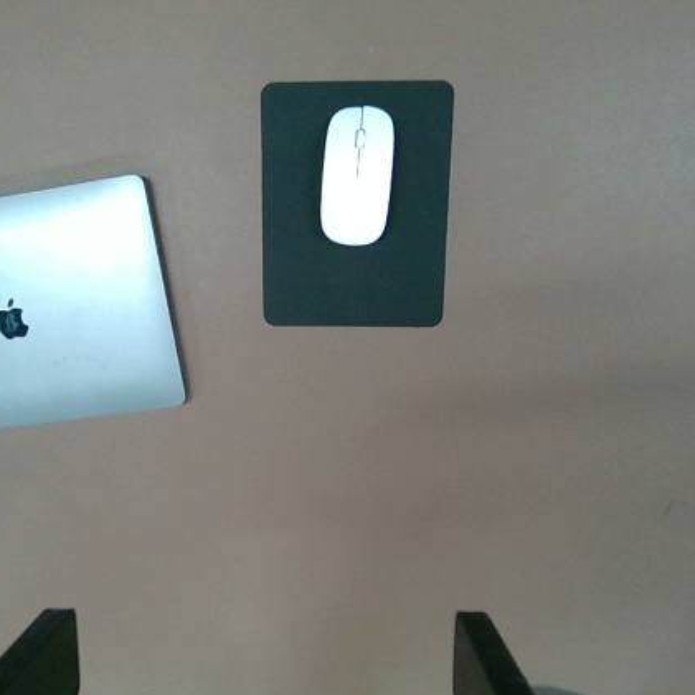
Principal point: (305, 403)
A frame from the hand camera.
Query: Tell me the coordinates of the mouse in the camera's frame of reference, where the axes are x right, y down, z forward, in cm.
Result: (4.6, -22.6, 53.2)
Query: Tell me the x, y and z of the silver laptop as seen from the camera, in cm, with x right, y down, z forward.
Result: (-27.1, -8.8, 59.5)
